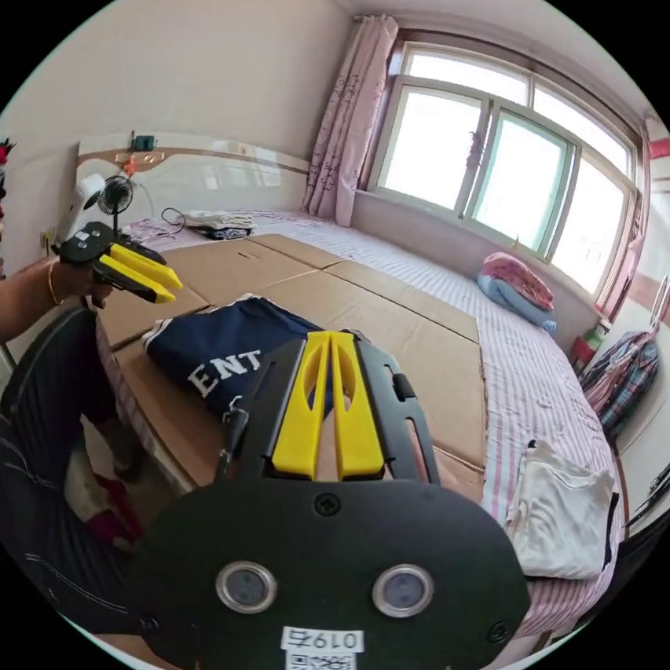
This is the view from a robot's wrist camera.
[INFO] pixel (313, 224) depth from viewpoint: 2.21 m.
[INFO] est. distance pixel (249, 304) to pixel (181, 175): 1.81 m.
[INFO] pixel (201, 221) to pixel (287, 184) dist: 1.64 m.
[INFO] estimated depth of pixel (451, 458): 0.40 m.
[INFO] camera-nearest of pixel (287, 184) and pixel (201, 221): Pixel (201, 221).
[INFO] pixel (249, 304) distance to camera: 0.59 m.
